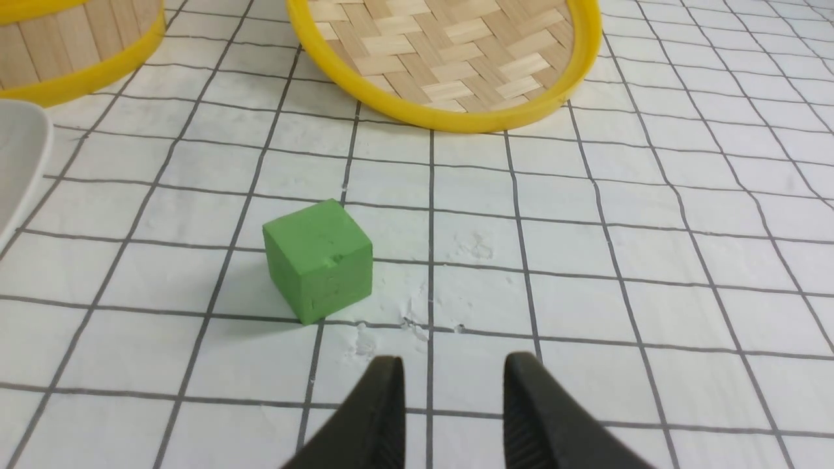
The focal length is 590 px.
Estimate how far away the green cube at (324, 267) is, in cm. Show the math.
Real size ~ 4.6 cm
Edge pixels: (297, 211), (344, 307)
Size in pixels = sqrt((344 - 297)**2 + (307 - 211)**2) = 107 px
Distance from the camera = focal length * real size / size in pixels = 590 * 4.6 / 107 = 25.4 cm
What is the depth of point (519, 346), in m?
0.259
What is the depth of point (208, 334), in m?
0.247
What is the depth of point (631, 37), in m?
0.497
